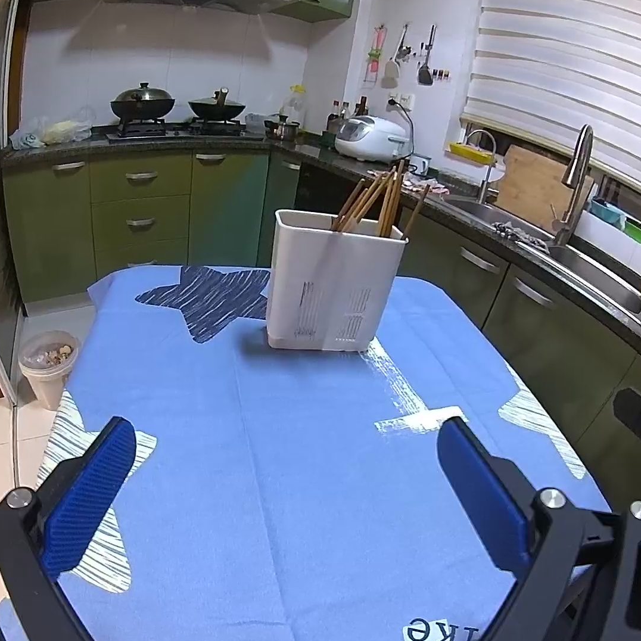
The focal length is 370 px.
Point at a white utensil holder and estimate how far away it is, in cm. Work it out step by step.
Pixel: (330, 282)
Endpoints: (271, 277), (390, 289)
Size in pixels = sqrt((390 - 271)**2 + (289 - 277)**2) = 120 px
Physical size ~ 13.8 cm
Depth = focal length * physical size / size in pixels = 370 * 13.8 / 120 = 42.5 cm
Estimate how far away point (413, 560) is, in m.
0.238
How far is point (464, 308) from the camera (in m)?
0.946
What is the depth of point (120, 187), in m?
1.418
